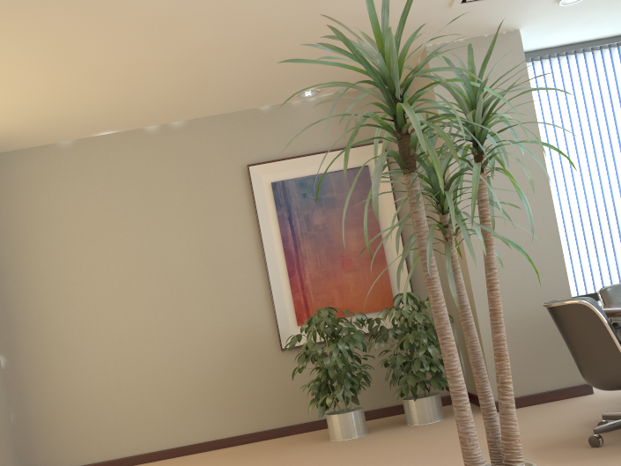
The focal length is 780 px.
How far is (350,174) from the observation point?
7.26 metres

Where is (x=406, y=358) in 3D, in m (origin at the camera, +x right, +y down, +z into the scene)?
(0.77, 1.01, 6.18)

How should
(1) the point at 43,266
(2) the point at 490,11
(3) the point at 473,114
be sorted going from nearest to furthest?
(3) the point at 473,114, (2) the point at 490,11, (1) the point at 43,266

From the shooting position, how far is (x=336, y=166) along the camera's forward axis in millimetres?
7290

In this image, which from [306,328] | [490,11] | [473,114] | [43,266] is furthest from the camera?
[43,266]

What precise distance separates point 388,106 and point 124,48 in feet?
10.8

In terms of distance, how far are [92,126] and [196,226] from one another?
127cm

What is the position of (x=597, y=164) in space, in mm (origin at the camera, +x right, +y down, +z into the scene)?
(2658, -631, 7244)

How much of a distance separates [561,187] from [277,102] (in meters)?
2.73

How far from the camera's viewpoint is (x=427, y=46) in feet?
21.3

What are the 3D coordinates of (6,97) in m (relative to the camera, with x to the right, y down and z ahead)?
(-2.25, -1.00, 5.88)

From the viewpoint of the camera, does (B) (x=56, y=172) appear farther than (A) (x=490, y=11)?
Yes

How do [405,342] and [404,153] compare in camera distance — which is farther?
[405,342]

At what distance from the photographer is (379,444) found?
5685mm

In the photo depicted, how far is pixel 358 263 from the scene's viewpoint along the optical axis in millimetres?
7169

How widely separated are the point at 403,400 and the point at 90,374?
2.87 m

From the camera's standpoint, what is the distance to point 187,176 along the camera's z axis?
7268 millimetres

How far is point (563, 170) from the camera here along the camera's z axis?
7231mm

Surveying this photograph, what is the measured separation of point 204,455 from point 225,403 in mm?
531

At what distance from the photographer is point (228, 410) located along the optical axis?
7024 millimetres

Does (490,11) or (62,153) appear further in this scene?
(62,153)

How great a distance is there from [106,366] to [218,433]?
1.19 metres

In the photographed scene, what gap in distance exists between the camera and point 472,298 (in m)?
6.31
